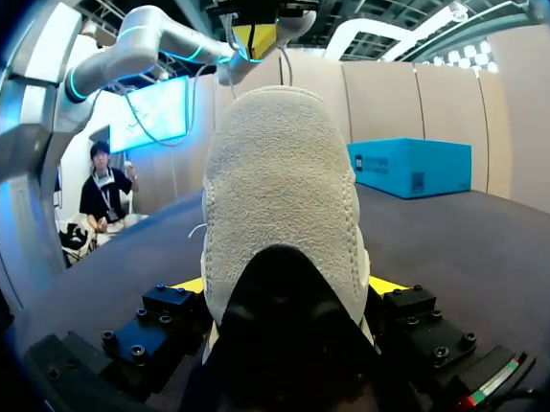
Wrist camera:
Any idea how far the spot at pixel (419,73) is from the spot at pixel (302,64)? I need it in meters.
approx. 1.247 m
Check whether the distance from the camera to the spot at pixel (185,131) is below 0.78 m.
no
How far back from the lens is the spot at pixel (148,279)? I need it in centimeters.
approx. 18.2 cm
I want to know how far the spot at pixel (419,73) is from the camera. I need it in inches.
approx. 52.7 in
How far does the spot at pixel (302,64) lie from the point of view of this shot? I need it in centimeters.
approx. 149.4 cm
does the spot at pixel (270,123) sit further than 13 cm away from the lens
no
